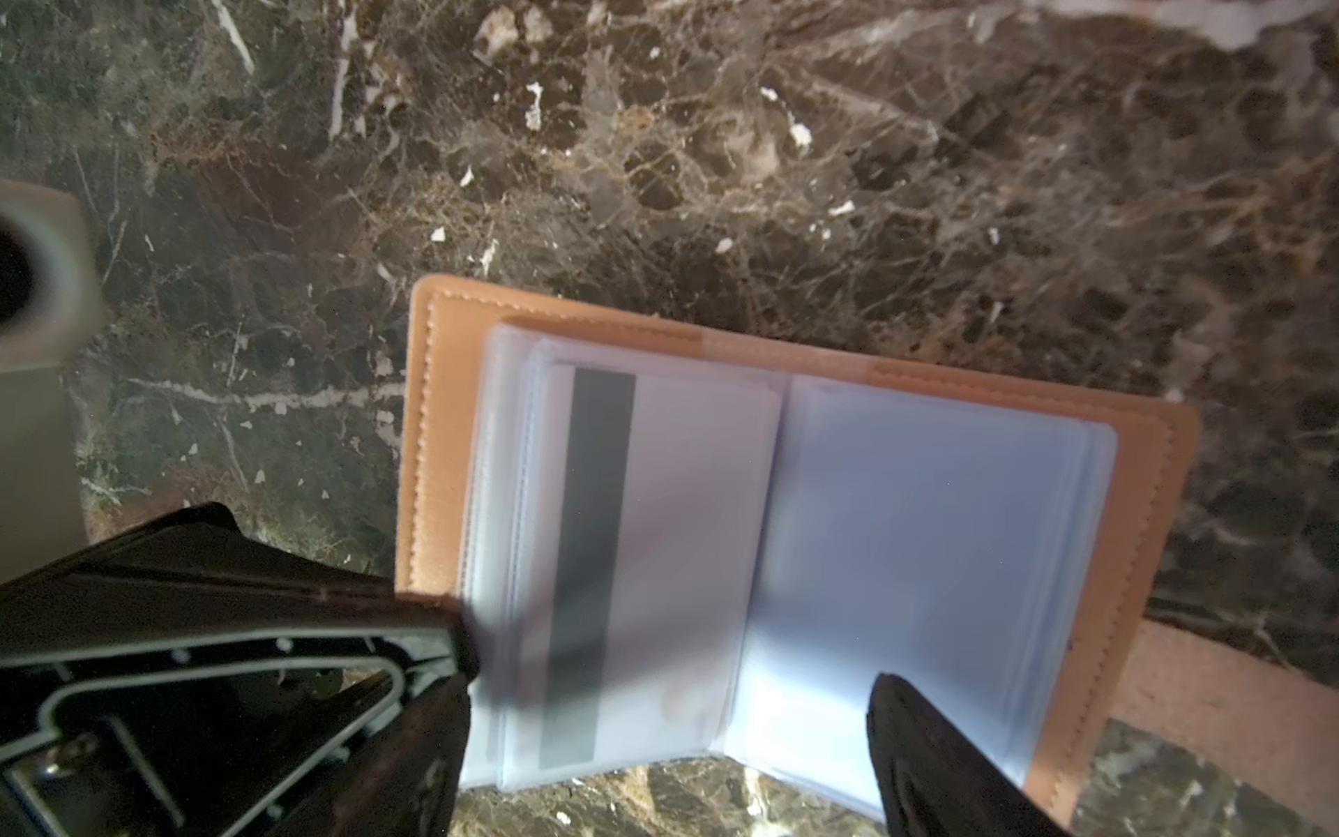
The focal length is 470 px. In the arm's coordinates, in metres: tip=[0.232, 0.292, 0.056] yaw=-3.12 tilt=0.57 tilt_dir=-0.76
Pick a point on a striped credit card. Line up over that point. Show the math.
Striped credit card: at (689, 508)
Going straight down, the gripper lands at: (676, 677)
Gap right in the picture: about 0.004 m
Gap up in the picture: about 0.036 m
Picture right, in the arm's axes = (cos(yaw), sin(yaw)) = (cos(-3.12), sin(-3.12)) = (-1.000, -0.022)
Picture up, in the arm's axes = (-sin(yaw), cos(yaw)) = (0.022, -1.000)
Move = gap right * picture right + gap up * picture up = 0.004 * (-1.000, -0.022) + 0.036 * (0.022, -1.000) = (-0.003, -0.036) m
Goal = tip + move = (0.232, 0.292) + (-0.003, -0.036) = (0.229, 0.256) m
Length of the move = sqrt((-0.003)^2 + (-0.036)^2) = 0.036 m
Lined up before the move (within 0.02 m)? 0.036 >= 0.02, so no
